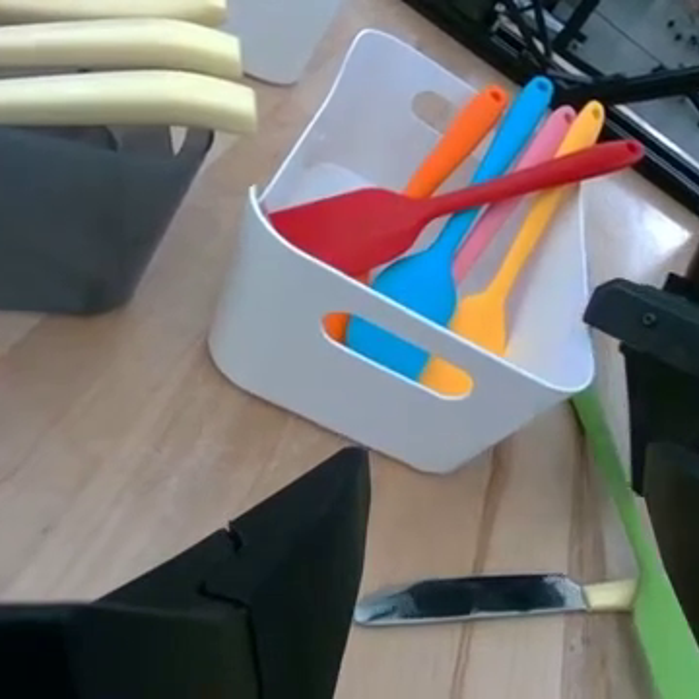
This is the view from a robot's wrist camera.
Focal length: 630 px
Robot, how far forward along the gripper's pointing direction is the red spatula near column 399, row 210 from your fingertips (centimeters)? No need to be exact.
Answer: 20 centimeters
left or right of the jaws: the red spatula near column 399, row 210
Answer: left
